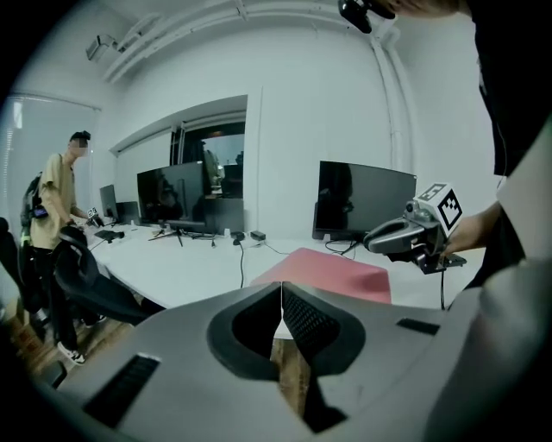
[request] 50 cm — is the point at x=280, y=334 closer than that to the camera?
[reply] yes
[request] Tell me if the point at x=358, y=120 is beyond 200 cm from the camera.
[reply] no
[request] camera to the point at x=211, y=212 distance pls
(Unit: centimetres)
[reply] 82.9 cm
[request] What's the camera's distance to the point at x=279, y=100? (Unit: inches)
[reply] 29.6 in
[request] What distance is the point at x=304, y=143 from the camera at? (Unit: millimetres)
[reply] 804 mm
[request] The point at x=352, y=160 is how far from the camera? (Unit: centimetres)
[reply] 80.4 cm
